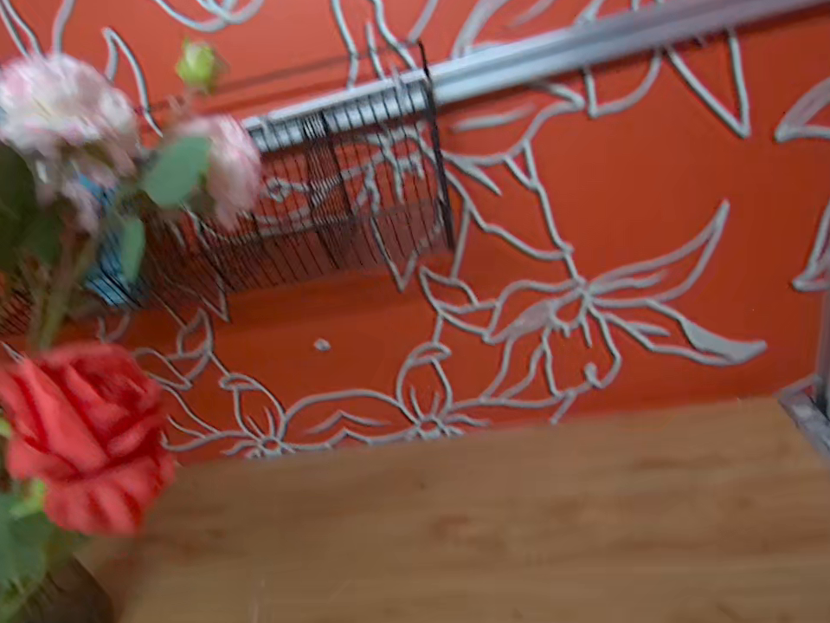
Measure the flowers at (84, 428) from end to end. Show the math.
True span ≈ 8.2 cm
Opposite edges: (71, 344), (101, 535)
Apparent span = √((101 - 71)² + (535 - 344)²) = 193 px
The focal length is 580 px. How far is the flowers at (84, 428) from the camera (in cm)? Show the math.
Distance = focal length × true span / apparent span = 580 × 8.2 / 193 = 24.6 cm
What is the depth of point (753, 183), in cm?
58.5
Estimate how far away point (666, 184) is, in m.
0.60
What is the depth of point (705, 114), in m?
0.56
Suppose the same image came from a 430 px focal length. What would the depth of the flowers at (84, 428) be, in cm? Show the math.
Distance = focal length × true span / apparent span = 430 × 8.2 / 193 = 18.3 cm
